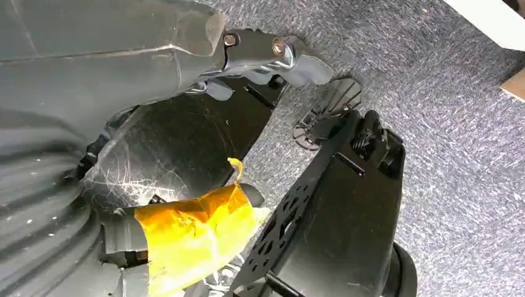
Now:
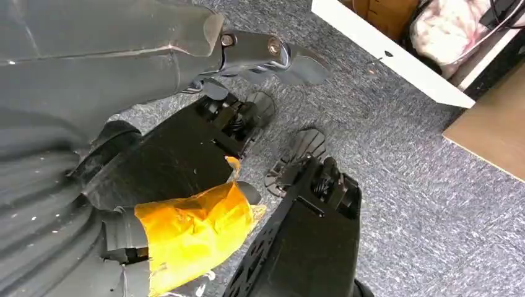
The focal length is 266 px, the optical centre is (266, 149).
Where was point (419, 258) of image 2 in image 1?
[449, 217]
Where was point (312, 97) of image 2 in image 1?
[350, 41]
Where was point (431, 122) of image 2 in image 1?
[490, 72]
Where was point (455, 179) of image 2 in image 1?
[507, 137]
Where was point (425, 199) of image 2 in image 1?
[466, 158]
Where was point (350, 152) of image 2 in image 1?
[388, 105]
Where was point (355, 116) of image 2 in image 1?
[398, 63]
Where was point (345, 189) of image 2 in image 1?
[388, 146]
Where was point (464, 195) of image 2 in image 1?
[514, 155]
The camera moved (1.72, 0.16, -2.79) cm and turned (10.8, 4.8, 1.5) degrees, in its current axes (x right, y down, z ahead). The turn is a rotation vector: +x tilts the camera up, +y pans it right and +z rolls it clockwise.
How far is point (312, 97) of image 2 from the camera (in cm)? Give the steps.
Same point in image 1: (350, 41)
Lens distortion: small
With the camera's turn undone = (350, 41) rotated by (-10.8, -4.8, -1.5) degrees = (320, 96)
Shift in x = 320 - 312 = 8 px, too small to triangulate
Estimated depth ≈ 67.1 cm
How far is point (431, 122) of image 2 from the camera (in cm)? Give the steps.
Same point in image 1: (490, 72)
Lens distortion: small
With the camera's turn undone = (490, 72) rotated by (-10.8, -4.8, -1.5) degrees = (446, 122)
Shift in x = 446 - 431 = 15 px
Pixels from centre = 446 - 266 = 180 px
Depth = (focal length × move right - pixels from centre × move ahead) / shift = (266 × 1.72 - 180 × (-2.79)) / 15 = (457.52 - (-502.2)) / 15 = 959.72 / 15 = 64.0 cm
